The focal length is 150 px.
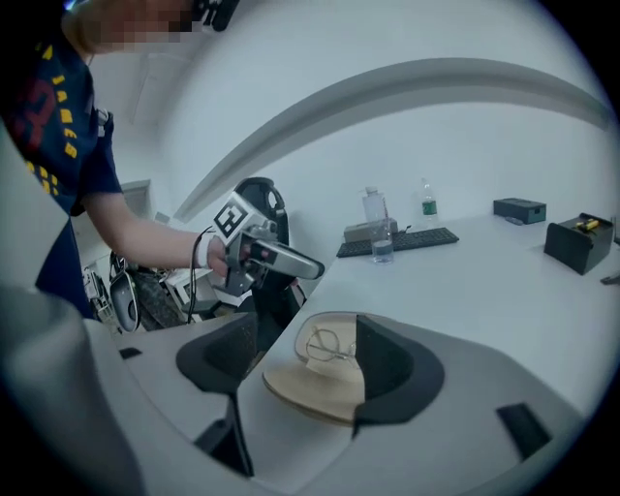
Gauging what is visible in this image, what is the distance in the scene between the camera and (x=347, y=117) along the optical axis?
1.908 ft

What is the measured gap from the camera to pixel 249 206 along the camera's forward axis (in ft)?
0.674

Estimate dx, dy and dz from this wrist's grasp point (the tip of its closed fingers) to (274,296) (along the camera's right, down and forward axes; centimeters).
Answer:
(-16.0, 18.9, 54.4)

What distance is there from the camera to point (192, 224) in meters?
1.583

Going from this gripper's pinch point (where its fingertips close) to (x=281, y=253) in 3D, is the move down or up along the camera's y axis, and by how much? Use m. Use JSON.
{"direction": "up", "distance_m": 0.042}

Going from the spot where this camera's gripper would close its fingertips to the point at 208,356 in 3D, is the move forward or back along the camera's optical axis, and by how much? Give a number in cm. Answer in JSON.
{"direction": "back", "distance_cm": 6.0}

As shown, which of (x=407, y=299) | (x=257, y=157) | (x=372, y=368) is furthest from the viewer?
(x=257, y=157)

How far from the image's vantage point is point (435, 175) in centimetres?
51.6

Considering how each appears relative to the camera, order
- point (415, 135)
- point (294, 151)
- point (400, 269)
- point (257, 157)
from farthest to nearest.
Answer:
point (257, 157)
point (294, 151)
point (415, 135)
point (400, 269)

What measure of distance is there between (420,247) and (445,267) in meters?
0.152

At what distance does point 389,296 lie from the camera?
27.6 centimetres

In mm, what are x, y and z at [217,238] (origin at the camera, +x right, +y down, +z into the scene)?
(-161, -11, 228)

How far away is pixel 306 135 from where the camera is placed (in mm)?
696

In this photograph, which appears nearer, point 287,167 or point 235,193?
point 235,193

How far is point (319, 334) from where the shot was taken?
0.213 meters

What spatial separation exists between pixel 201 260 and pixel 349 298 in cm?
30.9

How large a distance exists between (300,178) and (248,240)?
707mm

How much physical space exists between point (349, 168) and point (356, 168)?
39 mm

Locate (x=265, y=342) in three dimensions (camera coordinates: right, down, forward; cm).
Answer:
(-19.7, 43.1, 56.3)

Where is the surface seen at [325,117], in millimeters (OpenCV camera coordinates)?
(77, -671, 622)

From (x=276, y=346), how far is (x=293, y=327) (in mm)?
50

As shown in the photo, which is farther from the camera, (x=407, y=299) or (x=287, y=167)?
(x=287, y=167)

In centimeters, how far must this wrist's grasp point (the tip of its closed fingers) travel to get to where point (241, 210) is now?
17.3

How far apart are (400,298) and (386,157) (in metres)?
0.644

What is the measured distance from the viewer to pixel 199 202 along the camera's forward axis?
1.356 metres

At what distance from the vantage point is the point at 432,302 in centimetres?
21.2

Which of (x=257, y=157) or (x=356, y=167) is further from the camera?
(x=257, y=157)
